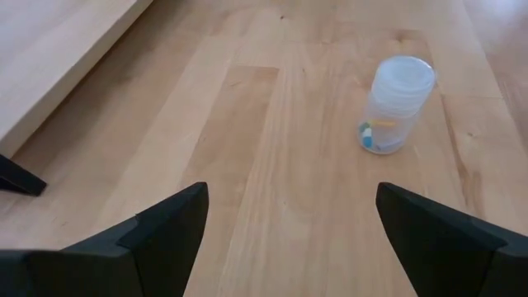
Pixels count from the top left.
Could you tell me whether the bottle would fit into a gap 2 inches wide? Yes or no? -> yes
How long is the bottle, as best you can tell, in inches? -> 2.6
